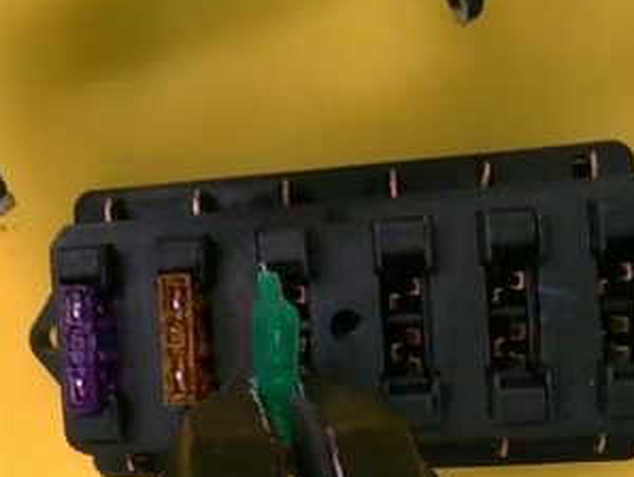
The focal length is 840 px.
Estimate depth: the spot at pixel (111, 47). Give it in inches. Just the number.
5.7
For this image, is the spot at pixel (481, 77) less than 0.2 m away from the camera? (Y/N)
Y.
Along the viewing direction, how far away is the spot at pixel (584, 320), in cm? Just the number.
11.8
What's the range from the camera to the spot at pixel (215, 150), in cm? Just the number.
14.4
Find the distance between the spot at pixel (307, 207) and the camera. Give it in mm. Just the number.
120
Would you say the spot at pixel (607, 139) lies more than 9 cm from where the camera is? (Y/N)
Y.
